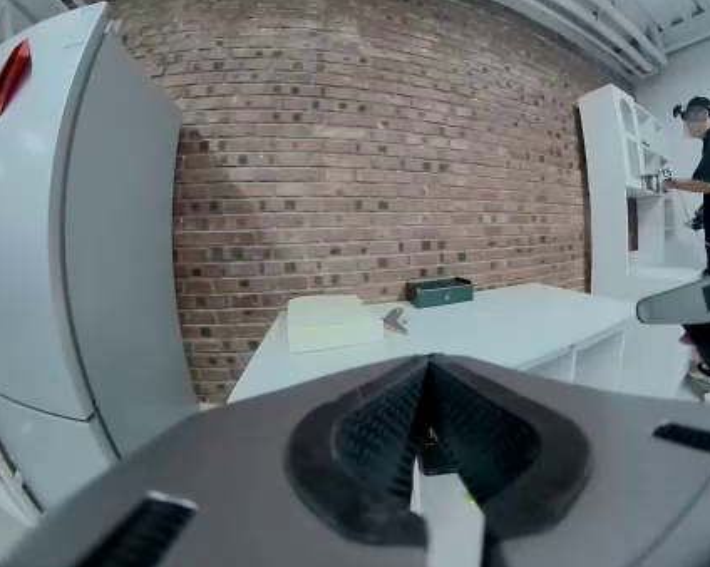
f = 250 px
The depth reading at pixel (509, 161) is 102.4 cm.
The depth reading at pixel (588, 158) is 100.0 cm.
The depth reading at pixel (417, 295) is 93.2 cm.
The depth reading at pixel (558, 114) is 100.3 cm.
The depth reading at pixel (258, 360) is 61.8 cm.
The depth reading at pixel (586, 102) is 88.6 cm.
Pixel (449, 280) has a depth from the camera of 107.4 cm.
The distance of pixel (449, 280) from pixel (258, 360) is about 81.1 cm.
